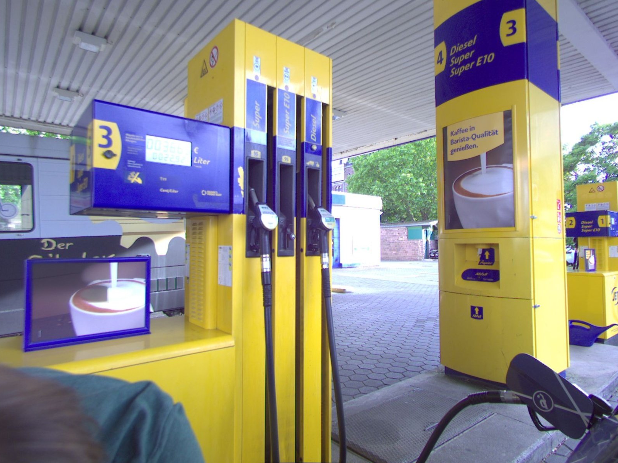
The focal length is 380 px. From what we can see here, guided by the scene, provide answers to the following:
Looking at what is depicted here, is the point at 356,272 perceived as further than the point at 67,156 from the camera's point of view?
Yes

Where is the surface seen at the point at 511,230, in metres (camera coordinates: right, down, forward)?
(1.74, -0.01, 3.31)

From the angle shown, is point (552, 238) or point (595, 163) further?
point (595, 163)

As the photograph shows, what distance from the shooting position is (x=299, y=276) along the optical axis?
10.5m

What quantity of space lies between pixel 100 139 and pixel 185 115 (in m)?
0.33

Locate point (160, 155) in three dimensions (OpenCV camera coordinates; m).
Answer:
(-0.58, -0.29, 1.50)

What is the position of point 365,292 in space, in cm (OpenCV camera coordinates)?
(162, 168, 1095)

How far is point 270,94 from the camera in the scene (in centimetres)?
145

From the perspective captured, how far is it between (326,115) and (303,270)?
347 inches

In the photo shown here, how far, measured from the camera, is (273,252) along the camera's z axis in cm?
2026

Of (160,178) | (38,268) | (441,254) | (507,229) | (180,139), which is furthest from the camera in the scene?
(38,268)

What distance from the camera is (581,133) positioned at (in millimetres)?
23901

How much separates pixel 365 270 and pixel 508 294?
10.2m

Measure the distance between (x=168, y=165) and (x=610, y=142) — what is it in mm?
30697

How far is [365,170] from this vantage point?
3891cm

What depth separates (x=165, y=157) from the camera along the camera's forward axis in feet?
4.09

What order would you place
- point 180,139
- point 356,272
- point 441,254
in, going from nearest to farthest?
point 180,139 < point 441,254 < point 356,272

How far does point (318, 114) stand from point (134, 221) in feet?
12.8

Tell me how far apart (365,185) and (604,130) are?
2090 cm

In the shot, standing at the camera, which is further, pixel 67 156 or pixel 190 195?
pixel 67 156

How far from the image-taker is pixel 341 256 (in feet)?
77.3

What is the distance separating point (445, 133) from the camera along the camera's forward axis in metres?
3.78

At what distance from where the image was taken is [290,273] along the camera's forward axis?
10.4 m
